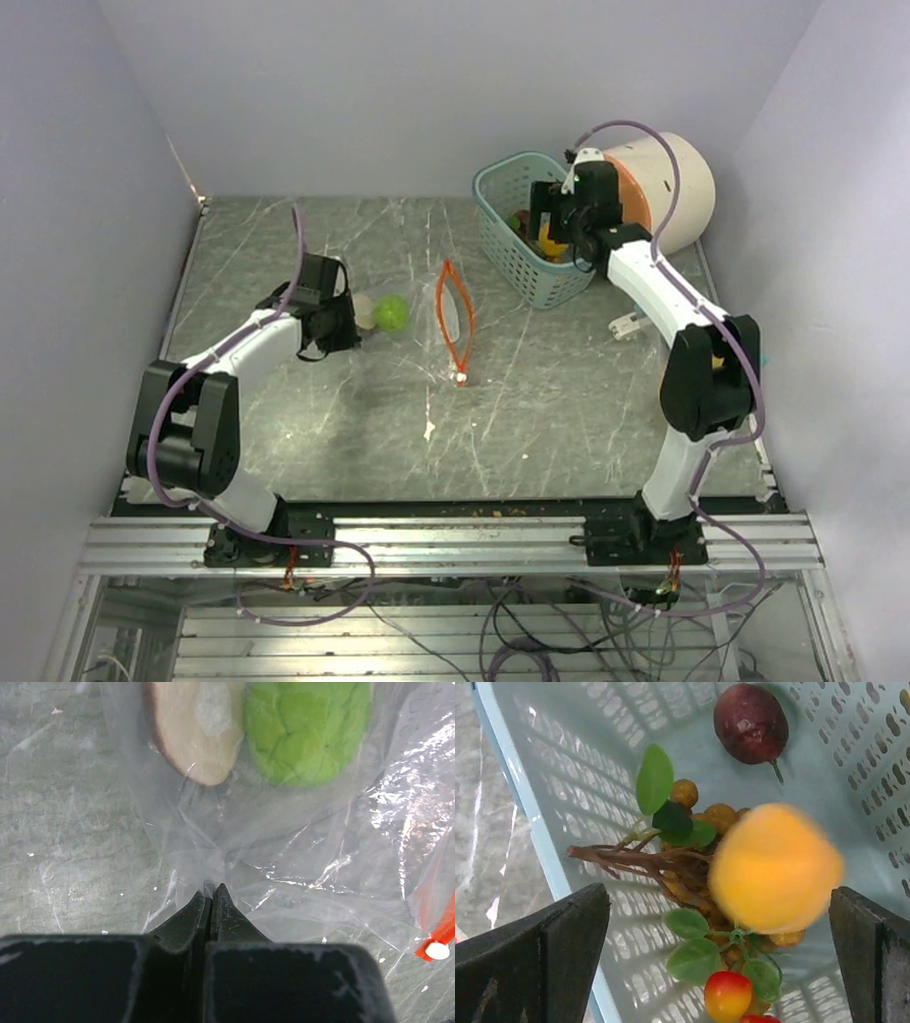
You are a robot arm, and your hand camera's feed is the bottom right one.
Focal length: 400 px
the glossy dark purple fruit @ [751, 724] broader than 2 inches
Yep

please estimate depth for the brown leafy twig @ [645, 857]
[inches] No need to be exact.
8

